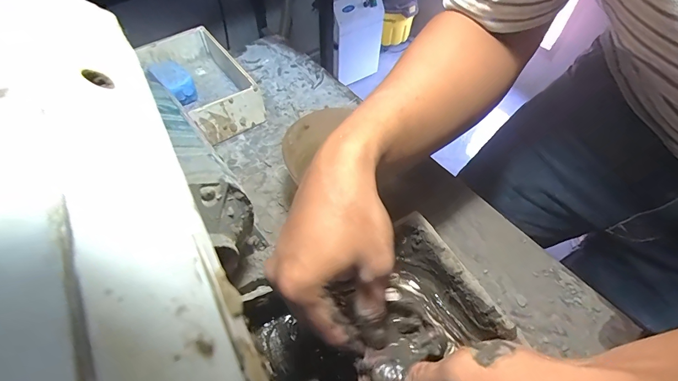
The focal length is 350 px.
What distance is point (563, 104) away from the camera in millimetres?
453

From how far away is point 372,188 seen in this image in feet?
0.77

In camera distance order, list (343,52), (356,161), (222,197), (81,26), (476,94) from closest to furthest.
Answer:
(81,26) → (356,161) → (222,197) → (476,94) → (343,52)

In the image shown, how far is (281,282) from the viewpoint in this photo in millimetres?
215

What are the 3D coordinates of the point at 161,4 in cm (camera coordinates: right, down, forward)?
(-46.5, -48.8, 91.6)

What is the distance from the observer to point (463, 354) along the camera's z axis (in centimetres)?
20.5

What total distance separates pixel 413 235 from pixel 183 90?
0.39 metres

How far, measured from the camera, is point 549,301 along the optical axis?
38.2cm

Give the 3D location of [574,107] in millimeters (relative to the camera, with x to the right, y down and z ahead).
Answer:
(303, -107, 448)

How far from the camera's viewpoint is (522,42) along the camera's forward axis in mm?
345

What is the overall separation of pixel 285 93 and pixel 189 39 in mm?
176

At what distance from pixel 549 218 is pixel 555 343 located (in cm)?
18.4

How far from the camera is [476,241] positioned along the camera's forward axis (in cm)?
42.4

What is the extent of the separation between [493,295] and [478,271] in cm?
3.0

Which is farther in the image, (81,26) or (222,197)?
(222,197)

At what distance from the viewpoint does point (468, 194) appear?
45.5 cm

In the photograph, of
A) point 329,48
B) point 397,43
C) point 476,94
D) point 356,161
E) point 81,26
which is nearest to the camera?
point 81,26

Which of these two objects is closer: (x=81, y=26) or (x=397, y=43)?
(x=81, y=26)

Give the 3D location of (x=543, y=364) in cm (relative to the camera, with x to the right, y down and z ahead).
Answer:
(11.3, 9.6, 19.2)

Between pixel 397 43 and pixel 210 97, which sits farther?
pixel 397 43

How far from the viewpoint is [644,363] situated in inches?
7.82

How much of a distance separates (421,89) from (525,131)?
0.27 meters

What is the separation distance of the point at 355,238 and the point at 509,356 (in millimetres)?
109
